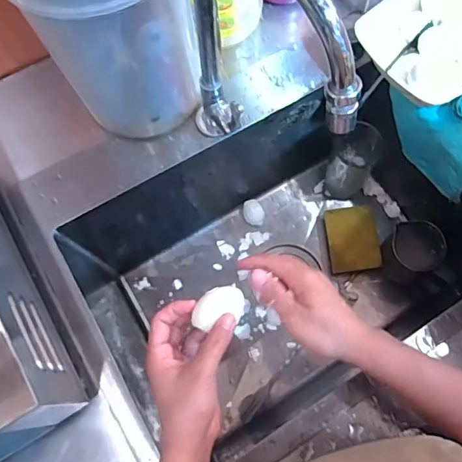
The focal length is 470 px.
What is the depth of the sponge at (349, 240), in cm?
72.5
